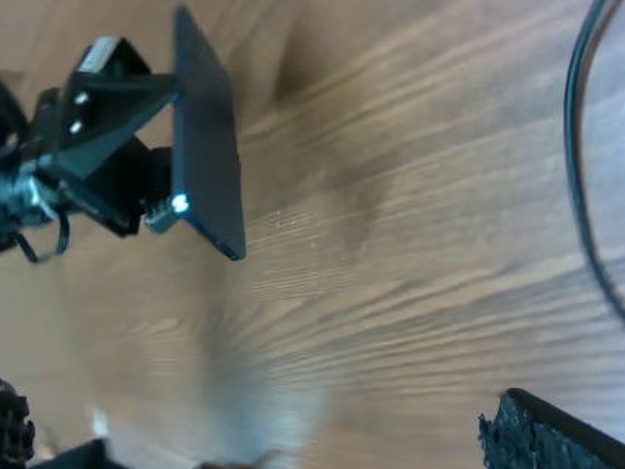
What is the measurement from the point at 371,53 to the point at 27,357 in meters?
0.920

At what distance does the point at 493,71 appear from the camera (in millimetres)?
278

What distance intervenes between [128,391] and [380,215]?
25.18 inches

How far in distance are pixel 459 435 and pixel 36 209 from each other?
12.78 inches

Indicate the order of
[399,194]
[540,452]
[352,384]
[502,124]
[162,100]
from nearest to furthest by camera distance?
1. [540,452]
2. [162,100]
3. [502,124]
4. [399,194]
5. [352,384]

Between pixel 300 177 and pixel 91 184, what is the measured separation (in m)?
0.172

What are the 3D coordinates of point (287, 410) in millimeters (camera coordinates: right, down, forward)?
(-26, 176, 475)

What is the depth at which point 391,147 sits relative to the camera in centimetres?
33.5

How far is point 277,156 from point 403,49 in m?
0.146

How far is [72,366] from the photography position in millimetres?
961

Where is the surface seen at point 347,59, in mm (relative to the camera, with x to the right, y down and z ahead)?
(24, -125, 346)

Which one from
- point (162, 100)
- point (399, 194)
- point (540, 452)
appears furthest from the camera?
point (399, 194)

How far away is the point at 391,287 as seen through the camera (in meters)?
0.357

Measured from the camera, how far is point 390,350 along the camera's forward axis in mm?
368

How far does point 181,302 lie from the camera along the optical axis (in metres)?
0.594

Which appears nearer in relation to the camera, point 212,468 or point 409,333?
point 409,333

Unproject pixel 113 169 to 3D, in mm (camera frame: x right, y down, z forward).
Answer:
(-136, -44, 315)

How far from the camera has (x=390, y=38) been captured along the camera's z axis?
0.319 m

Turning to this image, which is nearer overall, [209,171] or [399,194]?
[209,171]

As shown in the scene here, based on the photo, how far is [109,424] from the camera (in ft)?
2.958

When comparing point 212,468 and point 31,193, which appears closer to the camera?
point 31,193

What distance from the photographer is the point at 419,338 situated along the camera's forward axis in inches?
13.67

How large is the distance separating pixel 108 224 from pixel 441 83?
23.7 centimetres
